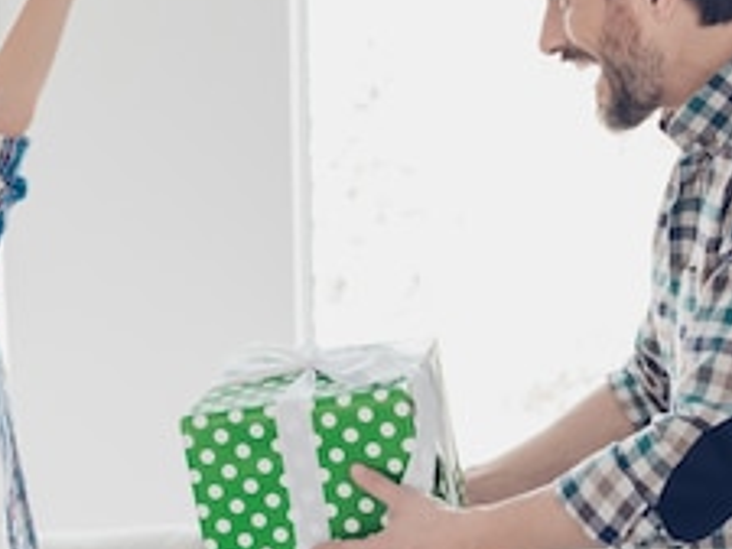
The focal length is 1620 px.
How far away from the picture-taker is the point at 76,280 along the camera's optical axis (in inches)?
150

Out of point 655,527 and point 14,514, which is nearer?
point 655,527

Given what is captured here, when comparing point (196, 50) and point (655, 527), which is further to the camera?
point (196, 50)

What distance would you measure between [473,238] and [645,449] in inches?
105

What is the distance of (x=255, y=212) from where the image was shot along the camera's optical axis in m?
3.79

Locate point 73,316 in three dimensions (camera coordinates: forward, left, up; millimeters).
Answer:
(3813, 698, -100)

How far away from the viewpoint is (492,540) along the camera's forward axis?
1.47m

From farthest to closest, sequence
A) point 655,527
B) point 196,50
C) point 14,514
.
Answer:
1. point 196,50
2. point 14,514
3. point 655,527

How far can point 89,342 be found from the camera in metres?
3.82

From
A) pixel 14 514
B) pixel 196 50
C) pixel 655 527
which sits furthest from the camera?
pixel 196 50

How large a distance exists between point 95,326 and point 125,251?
194mm

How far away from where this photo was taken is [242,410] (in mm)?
1547

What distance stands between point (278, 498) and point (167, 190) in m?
2.29

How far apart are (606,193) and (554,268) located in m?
0.22

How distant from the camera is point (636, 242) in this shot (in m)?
4.00

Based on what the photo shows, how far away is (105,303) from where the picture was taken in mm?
3807

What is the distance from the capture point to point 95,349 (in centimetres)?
382

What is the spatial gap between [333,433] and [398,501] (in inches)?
3.5

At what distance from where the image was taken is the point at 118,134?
3.77 meters

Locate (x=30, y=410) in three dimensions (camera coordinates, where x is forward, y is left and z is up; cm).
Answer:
(384, 81, -33)

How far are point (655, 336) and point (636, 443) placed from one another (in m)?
0.35

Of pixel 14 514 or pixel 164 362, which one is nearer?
pixel 14 514

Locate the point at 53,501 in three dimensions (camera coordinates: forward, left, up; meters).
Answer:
(3.85, 0.76, -0.55)
